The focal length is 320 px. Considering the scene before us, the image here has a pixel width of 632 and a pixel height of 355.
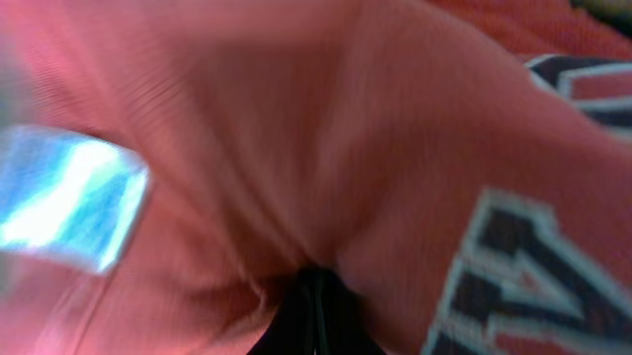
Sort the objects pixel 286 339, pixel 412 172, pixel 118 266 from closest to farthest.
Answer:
1. pixel 286 339
2. pixel 412 172
3. pixel 118 266

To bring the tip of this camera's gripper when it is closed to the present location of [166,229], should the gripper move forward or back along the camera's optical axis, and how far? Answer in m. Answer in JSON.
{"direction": "forward", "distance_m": 0.035}

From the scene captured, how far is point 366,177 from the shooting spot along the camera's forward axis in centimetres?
10.4

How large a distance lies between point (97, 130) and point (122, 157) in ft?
0.069

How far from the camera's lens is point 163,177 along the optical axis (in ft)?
0.436

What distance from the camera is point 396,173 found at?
10.2 centimetres

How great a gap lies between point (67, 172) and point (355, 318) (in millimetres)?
148

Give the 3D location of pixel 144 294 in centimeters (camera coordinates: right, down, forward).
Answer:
(-6.6, 4.6, 12.4)

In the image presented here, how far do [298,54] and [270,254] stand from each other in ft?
0.255

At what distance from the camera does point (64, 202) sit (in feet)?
0.463

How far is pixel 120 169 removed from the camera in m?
0.140

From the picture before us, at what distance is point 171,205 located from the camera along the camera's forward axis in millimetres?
131

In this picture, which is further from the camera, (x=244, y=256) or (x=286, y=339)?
(x=244, y=256)

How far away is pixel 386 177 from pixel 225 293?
71 mm

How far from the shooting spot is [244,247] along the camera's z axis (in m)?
0.116

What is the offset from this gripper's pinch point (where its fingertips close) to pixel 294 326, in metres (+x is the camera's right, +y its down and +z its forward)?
(-0.003, -0.006, -0.034)

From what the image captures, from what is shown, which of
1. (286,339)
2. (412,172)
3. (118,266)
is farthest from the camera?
(118,266)

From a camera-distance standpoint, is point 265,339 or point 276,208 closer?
point 265,339

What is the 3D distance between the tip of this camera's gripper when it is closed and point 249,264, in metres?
0.030

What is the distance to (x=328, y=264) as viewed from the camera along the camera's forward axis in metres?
0.103

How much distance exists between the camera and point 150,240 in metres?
0.130

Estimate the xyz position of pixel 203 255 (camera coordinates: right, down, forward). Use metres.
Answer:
(-0.041, 0.031, 0.122)

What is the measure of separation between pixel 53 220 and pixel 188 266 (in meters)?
0.071

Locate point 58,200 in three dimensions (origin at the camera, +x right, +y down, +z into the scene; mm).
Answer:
(-114, 11, 142)

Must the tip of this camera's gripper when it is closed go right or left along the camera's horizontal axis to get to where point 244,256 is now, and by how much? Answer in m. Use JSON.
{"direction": "left", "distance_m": 0.024}

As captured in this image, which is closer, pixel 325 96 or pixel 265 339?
pixel 265 339

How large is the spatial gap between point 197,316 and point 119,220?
5.5cm
